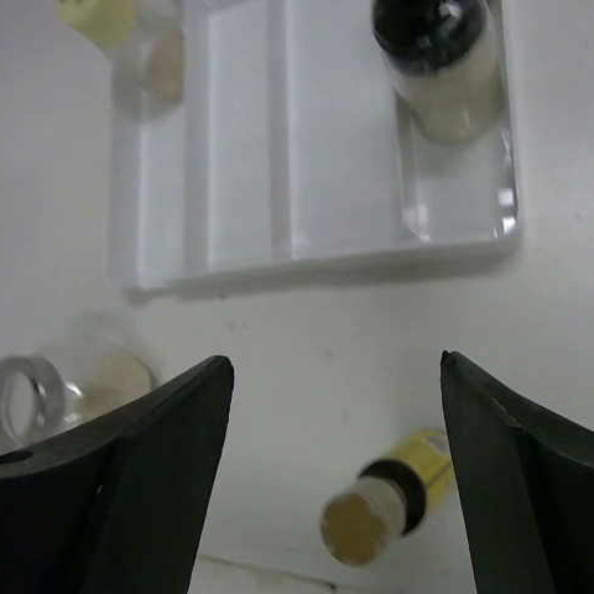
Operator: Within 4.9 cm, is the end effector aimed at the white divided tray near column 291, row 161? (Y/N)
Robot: N
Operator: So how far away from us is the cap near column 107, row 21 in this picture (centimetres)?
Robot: 35.9
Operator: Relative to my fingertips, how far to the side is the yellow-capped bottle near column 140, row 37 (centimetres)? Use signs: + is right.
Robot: -16.1
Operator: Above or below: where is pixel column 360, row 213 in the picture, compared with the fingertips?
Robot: above
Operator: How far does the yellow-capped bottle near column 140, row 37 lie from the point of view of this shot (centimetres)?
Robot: 38.2
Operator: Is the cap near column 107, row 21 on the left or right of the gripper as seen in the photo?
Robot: left
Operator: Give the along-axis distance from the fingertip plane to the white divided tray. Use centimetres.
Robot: 25.9
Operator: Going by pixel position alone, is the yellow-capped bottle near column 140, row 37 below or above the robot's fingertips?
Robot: above
